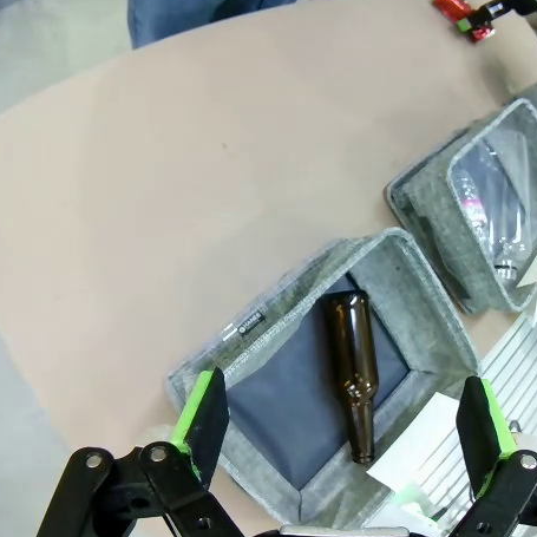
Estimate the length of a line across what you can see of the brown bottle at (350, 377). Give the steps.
Physical size: about 4.9 cm
Edges: (334, 380), (377, 374)
Size in the image = sqrt((377 - 334)^2 + (380 - 374)^2) = 43 px
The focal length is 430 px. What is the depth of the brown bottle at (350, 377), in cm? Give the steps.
Distance from the camera = focal length * physical size / size in the image = 430 * 4.9 / 43 = 49.0 cm
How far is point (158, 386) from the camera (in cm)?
41.9
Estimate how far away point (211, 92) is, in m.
0.483
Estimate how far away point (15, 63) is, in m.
1.126
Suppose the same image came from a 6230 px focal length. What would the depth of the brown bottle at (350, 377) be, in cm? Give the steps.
Distance from the camera = focal length * physical size / size in the image = 6230 * 4.9 / 43 = 709.9 cm
